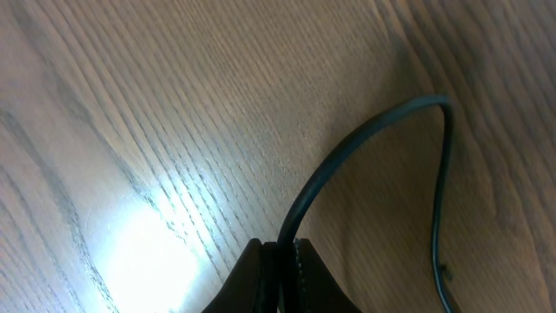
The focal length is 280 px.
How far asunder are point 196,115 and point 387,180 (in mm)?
131

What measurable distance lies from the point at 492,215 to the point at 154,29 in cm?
25.2

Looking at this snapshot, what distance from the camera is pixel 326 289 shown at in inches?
2.48

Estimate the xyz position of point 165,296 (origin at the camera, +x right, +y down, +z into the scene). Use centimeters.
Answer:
(-7.6, 9.2, 18.6)

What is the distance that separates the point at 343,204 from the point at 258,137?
7.0 cm

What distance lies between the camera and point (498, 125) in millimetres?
183

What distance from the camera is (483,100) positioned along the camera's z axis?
182 mm

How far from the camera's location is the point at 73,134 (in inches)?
7.14

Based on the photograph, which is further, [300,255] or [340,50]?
[340,50]

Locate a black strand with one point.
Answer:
(347,148)

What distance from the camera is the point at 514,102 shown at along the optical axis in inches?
7.18

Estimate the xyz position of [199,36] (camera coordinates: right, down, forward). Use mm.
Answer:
(-52, -77, 179)

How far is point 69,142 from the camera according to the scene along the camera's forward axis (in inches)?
7.15

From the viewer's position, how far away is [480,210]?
7.28 inches

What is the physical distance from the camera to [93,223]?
0.184 m

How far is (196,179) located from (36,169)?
0.347ft

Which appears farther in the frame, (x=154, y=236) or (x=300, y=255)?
(x=154, y=236)
